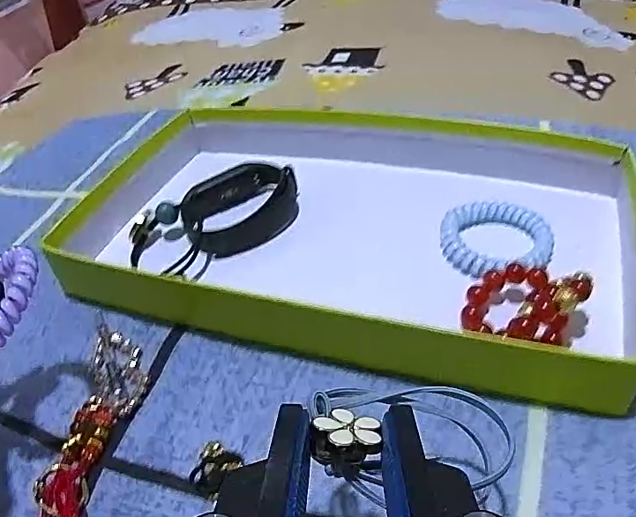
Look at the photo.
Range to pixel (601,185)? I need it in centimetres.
I'd say 27.0 cm.

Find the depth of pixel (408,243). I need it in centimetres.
Somewhere near 26.3 cm.

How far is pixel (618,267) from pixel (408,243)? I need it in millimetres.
Best guess: 105 mm.

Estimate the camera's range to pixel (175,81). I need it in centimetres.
I'd say 68.6 cm.

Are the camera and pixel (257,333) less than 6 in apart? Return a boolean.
False

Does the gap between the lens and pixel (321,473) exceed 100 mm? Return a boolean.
True

